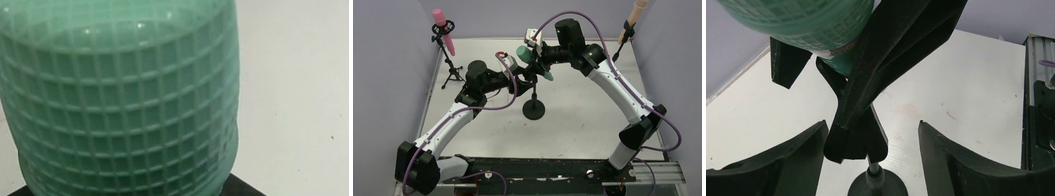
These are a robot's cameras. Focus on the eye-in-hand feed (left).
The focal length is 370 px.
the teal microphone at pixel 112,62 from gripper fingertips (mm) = 97
